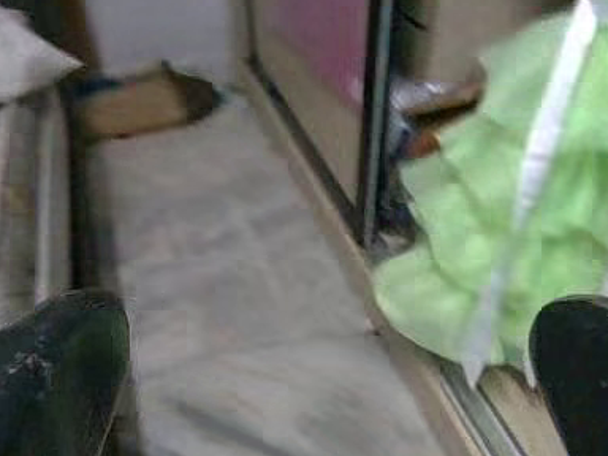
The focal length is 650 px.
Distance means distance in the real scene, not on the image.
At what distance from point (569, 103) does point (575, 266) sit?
18.6 cm

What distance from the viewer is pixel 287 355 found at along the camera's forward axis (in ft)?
3.30

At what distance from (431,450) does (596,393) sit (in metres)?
0.86

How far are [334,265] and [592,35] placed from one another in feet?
2.06

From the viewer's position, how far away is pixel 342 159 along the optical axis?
1.12 m

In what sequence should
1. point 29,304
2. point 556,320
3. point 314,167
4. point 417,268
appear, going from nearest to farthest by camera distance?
point 556,320, point 29,304, point 417,268, point 314,167

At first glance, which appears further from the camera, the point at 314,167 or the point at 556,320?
the point at 314,167

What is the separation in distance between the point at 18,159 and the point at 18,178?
4.0 cm

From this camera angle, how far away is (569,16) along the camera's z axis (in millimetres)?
667

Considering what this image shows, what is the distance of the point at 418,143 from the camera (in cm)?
99.8

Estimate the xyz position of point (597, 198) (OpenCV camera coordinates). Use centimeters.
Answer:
(31.2, -3.0, 69.4)

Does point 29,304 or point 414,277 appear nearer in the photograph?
point 29,304

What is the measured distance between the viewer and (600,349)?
0.267 feet

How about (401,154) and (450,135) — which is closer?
(450,135)

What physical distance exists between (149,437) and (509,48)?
0.68 meters

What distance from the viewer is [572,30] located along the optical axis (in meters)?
0.65

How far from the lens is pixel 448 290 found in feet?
2.56

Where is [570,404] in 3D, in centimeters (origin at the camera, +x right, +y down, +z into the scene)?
(3.8, 2.5, 9.0)

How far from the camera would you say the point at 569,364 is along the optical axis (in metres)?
0.09

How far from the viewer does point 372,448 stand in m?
0.88

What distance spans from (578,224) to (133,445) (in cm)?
64.5

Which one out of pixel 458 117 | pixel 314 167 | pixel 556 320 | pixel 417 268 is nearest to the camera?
pixel 556 320

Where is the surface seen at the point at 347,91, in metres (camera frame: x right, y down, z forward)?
(0.069, -0.217, 1.056)
